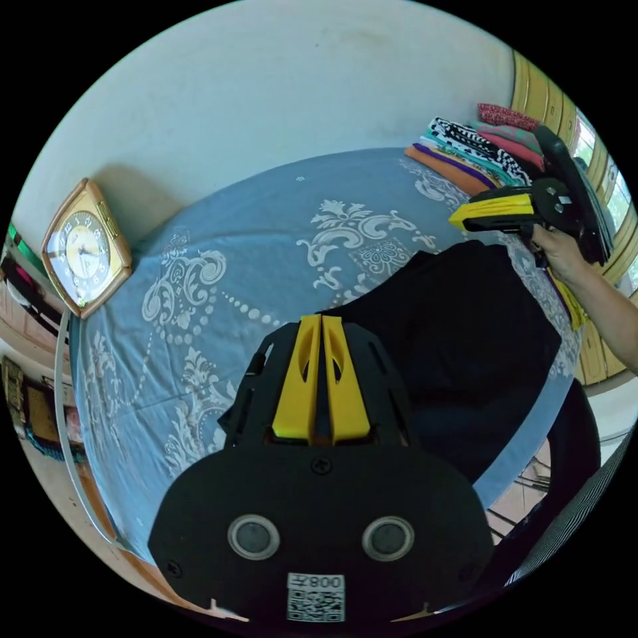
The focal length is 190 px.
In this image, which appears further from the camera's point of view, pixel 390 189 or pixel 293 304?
pixel 390 189

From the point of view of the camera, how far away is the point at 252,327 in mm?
402

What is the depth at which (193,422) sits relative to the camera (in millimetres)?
330

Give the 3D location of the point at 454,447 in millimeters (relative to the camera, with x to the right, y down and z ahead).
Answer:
(263, 241, 263)

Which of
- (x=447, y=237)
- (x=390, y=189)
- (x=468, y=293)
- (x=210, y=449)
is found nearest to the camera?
(x=210, y=449)

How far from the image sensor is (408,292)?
0.381 m

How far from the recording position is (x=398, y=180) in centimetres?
57.9

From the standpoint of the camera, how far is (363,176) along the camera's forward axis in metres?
0.587

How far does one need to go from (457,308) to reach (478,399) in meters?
0.206

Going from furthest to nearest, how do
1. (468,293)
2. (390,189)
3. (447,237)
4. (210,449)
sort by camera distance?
(390,189), (447,237), (468,293), (210,449)

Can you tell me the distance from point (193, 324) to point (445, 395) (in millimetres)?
599

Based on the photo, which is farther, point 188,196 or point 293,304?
point 188,196

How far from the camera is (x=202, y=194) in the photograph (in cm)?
61.2

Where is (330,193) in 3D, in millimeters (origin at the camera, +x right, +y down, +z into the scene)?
(35, -452, 550)

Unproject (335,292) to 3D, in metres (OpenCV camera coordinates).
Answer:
(0.035, -0.073, 0.419)

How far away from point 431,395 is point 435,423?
2.20 inches

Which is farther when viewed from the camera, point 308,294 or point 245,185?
point 245,185

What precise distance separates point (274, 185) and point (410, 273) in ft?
1.944

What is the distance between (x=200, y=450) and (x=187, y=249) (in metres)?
0.601

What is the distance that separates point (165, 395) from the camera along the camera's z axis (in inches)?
13.86

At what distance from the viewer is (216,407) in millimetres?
343

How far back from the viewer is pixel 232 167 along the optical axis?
1.864ft

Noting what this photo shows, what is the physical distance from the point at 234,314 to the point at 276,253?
192mm
